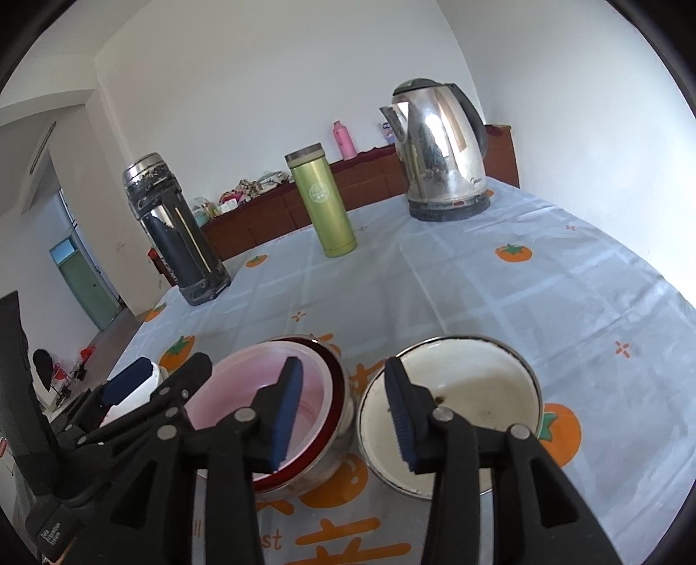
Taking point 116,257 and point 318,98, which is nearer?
point 318,98

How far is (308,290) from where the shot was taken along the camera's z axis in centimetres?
37.9

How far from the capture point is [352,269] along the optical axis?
15.06 inches

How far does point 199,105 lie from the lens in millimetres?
1803

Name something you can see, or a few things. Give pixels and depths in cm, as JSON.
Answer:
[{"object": "white enamel bowl", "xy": [470, 391], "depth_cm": 16.9}, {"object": "red bowl", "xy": [337, 392], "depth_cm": 14.5}, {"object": "pink plastic bowl", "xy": [248, 378], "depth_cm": 20.1}]

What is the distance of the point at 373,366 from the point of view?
22.7 centimetres

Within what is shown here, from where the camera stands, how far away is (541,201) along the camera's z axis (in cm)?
35.4

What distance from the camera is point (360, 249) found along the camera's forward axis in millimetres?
431

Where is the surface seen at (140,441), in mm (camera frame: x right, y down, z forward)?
(-85, 61, 77)

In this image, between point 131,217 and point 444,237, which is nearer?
point 444,237

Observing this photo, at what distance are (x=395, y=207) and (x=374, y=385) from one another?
0.466 m

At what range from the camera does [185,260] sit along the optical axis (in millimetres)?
456

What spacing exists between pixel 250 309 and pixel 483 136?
534mm

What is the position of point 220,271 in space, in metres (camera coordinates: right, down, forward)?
(-0.244, -0.053, 0.504)

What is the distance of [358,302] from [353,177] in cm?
188.1

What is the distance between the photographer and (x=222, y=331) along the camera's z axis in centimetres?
37.6

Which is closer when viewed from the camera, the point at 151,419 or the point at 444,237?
the point at 151,419

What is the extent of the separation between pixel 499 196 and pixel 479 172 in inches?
3.65
